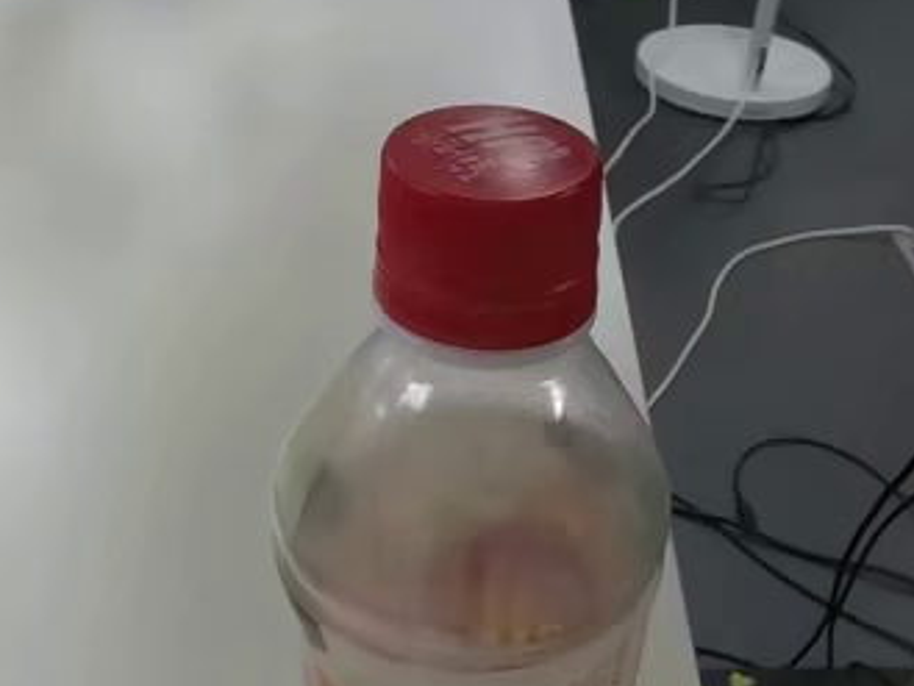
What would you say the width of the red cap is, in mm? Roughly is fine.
A gripper closing on the red cap needs an opening of about 29 millimetres.
